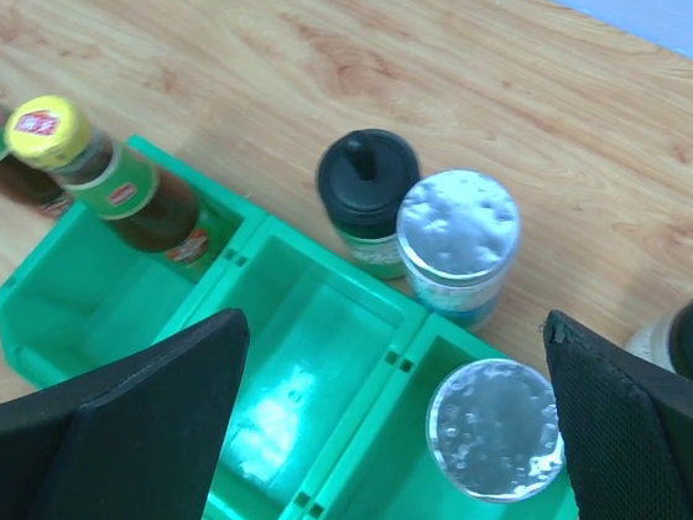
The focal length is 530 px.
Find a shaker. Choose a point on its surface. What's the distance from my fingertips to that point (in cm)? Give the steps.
Where the fingertips would meet: pixel (389, 321), depth ≈ 14.9 cm
Shaker: pixel (457, 217), depth ≈ 25.2 cm
Ahead = object depth − fingertip depth = 25.2 − 14.9 = 10.3 cm
Right of the fingertips ≈ 2.8 cm
Down from the fingertips ≈ -3.6 cm
Straight-line distance = √(ahead² + right² + down²) = √(10.3² + 2.8² + (-3.6)²) = 11.3 cm
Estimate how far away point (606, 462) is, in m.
0.097
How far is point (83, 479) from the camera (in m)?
0.079
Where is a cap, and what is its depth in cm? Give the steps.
Location: (50, 128)
Opposite edges: (19, 157), (76, 107)
Size in pixels = √((76 − 19)² + (157 − 107)²) = 76 px
Actual size ≈ 3.3 cm
Distance from the camera = focal length × actual size ÷ size in pixels = 530 × 3.3 ÷ 76 = 23.0 cm
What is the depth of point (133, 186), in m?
0.280
